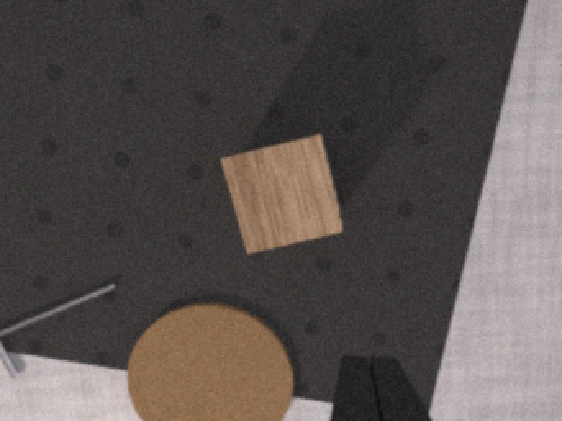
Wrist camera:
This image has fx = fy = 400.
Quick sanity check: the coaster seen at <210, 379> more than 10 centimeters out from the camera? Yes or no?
Yes.
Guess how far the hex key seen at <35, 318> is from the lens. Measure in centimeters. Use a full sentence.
The camera is separated from the hex key seen at <35, 318> by 23.8 centimeters.
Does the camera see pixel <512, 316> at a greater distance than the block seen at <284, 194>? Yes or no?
Yes.
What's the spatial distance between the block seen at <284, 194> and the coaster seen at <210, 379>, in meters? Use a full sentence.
Going straight from the block seen at <284, 194> to the coaster seen at <210, 379> covers 0.126 meters.
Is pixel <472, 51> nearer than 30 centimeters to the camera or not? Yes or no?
Yes.
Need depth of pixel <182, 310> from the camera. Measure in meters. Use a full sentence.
In camera coordinates, pixel <182, 310> has a depth of 0.226 meters.
